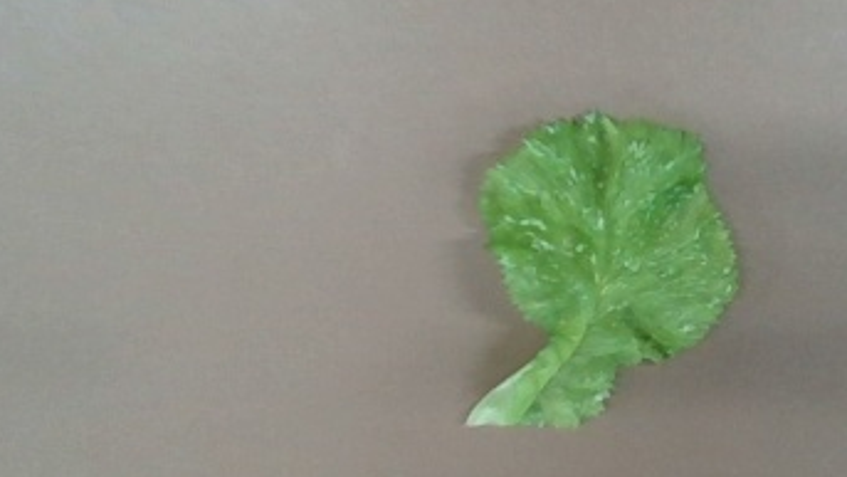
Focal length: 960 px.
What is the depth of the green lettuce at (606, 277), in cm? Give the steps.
Physical size ≈ 14.1 cm
Endpoints: (599, 411), (615, 120)
Size in pixels = √((615 − 599)² + (411 − 120)²) = 291 px
Depth = focal length × physical size ÷ size in pixels = 960 × 14.1 ÷ 291 = 46.5 cm
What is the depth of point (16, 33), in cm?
41.3
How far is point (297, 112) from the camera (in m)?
0.43
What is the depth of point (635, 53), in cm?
44.3
